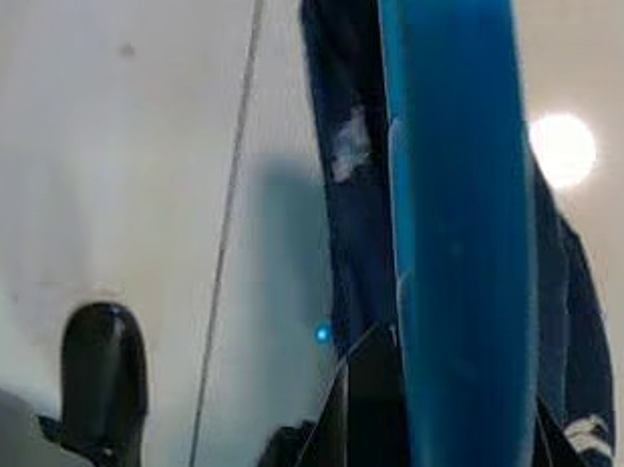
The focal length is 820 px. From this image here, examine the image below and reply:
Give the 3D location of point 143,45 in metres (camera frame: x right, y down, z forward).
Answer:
(-0.137, -0.154, 0.666)

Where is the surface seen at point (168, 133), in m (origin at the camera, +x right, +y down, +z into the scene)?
(-0.115, -0.081, 0.655)

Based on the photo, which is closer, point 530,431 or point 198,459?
point 530,431

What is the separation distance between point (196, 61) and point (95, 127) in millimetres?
98

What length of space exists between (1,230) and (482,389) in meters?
0.67

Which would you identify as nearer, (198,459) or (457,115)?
(457,115)

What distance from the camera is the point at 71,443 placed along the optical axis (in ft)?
1.96

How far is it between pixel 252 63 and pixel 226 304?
19.6cm

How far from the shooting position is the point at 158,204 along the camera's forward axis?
0.65 metres

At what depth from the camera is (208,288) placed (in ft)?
2.13

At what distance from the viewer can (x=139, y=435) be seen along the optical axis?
2.211 ft

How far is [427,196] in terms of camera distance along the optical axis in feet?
0.21

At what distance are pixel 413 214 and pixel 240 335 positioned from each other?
0.61 meters

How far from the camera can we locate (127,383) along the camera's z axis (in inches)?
26.12

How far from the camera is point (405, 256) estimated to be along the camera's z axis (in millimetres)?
66

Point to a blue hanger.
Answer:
[453, 172]

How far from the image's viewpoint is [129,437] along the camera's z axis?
0.66 m
